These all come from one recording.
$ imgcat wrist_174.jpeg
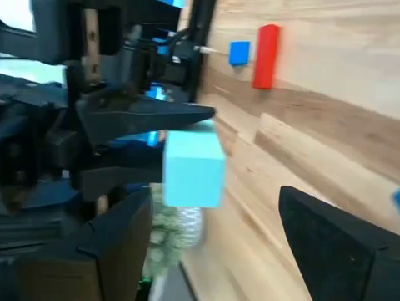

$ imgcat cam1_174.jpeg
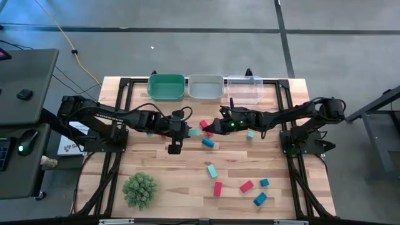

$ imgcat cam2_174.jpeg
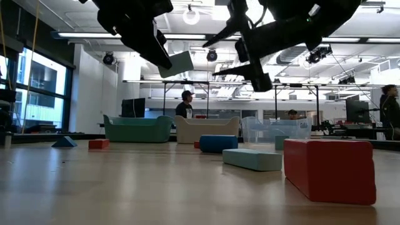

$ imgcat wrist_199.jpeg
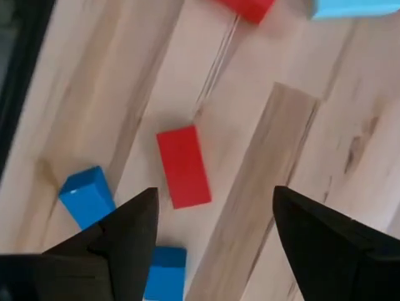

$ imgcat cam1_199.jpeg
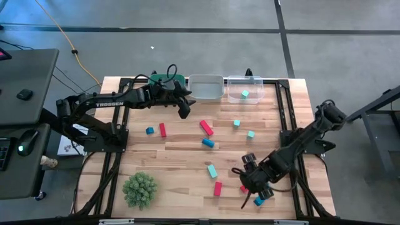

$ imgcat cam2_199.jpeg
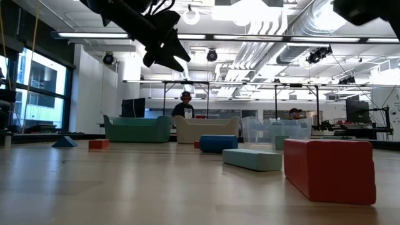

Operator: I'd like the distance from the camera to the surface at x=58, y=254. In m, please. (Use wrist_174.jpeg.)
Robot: 0.058 metres
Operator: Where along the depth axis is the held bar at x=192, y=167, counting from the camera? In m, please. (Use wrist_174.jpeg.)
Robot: 0.140 metres
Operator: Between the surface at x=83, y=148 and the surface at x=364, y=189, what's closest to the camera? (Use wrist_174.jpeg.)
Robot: The surface at x=83, y=148
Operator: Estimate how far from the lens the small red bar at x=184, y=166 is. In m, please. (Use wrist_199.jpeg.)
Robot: 0.207 metres
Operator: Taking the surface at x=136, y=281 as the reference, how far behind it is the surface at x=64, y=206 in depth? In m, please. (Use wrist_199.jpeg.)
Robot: 0.145 metres
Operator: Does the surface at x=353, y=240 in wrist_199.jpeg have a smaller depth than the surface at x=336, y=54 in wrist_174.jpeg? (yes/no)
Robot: Yes
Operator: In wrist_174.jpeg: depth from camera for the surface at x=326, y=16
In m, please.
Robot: 0.275 metres
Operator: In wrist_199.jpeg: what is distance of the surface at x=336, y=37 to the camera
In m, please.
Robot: 0.210 metres
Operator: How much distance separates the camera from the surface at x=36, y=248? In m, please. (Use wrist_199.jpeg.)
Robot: 0.227 metres
